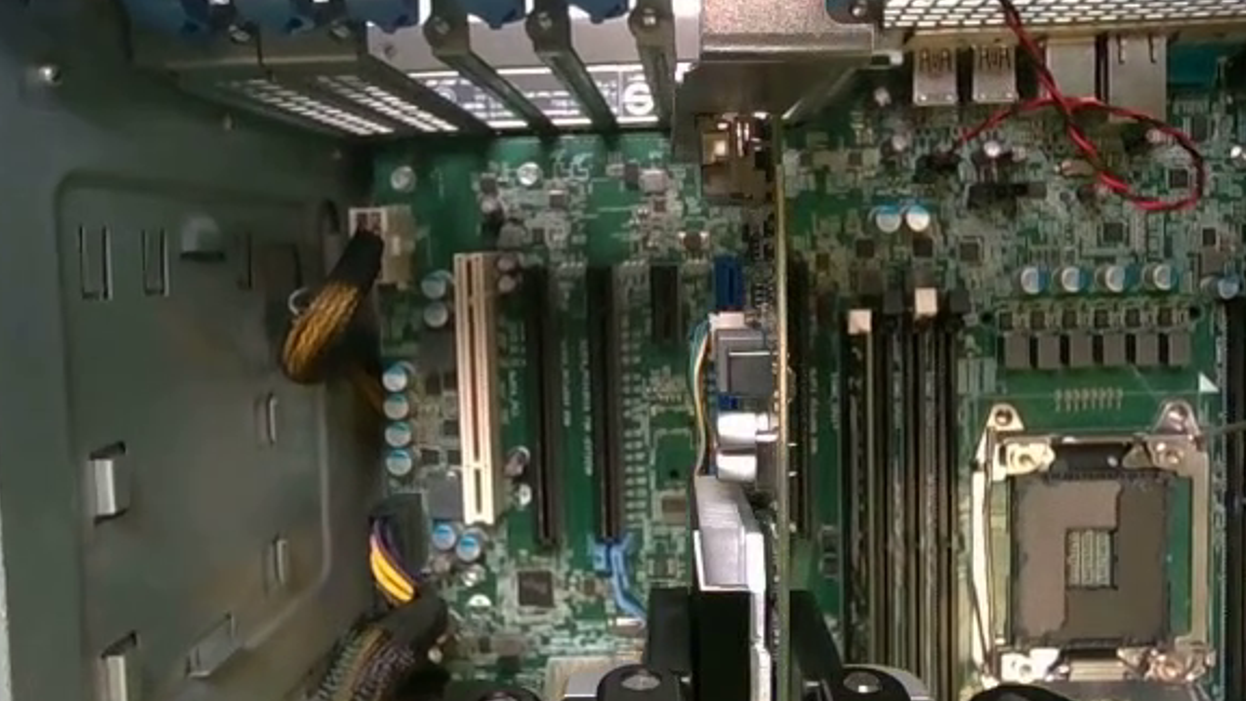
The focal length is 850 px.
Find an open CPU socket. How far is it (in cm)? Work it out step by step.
Location: (1091, 550)
Opposite edges: (1090, 436), (1093, 683)
Size in the image = sqrt((1093 - 1090)^2 + (683 - 436)^2) = 247 px
Real size ≈ 8.0 cm
Distance from the camera = focal length * real size / size in the image = 850 * 8.0 / 247 = 27.5 cm
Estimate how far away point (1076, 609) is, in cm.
27.5
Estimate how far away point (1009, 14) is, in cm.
15.9
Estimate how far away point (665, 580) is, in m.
0.281
